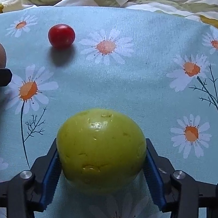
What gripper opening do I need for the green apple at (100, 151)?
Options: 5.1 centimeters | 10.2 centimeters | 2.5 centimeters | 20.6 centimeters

5.1 centimeters

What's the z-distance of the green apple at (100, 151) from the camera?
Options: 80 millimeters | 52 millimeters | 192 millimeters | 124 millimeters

80 millimeters

